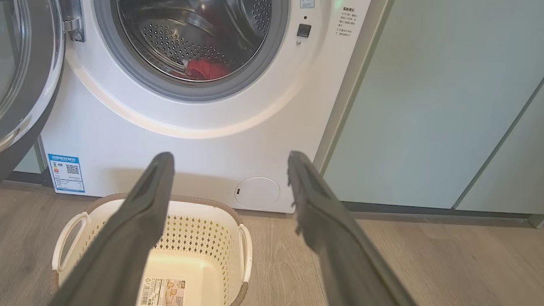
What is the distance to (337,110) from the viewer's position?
0.634 metres

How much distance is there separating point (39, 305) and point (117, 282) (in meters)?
0.649

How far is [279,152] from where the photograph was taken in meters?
0.673

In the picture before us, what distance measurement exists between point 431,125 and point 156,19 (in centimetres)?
63.1

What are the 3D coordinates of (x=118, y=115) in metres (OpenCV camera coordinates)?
(-0.318, -0.076, 0.563)

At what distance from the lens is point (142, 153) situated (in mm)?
631

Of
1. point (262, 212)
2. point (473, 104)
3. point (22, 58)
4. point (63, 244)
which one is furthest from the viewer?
point (262, 212)

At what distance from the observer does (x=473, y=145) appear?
0.752 meters

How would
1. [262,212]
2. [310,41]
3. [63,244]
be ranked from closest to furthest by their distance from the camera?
[63,244]
[310,41]
[262,212]

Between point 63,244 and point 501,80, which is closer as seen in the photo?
point 63,244

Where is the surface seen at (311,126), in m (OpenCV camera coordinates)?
(0.084, -0.057, 0.640)

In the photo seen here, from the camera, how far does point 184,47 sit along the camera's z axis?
52.0 cm

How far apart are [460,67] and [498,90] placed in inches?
4.96

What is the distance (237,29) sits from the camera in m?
0.504

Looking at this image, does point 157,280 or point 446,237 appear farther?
point 446,237

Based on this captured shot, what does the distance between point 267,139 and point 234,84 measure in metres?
0.144

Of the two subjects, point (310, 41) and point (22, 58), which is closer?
point (22, 58)

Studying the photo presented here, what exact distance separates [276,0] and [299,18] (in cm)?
5.3

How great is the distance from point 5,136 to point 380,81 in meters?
0.625

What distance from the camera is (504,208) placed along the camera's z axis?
36.47 inches

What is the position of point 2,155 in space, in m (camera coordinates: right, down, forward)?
(-0.390, 0.007, 0.374)

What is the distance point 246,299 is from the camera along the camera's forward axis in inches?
24.15

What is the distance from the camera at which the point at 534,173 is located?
0.849m
